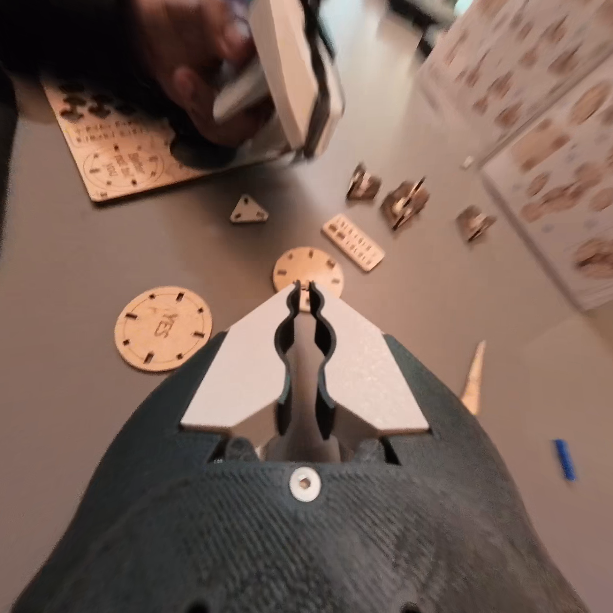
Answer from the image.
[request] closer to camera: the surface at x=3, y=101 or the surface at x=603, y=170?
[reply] the surface at x=3, y=101
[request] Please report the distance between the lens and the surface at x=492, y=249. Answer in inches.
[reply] 10 inches
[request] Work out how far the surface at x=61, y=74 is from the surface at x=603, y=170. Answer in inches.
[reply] 18 inches
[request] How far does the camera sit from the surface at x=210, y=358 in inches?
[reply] 3 inches
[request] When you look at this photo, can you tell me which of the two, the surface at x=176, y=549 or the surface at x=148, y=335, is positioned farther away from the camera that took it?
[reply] the surface at x=148, y=335
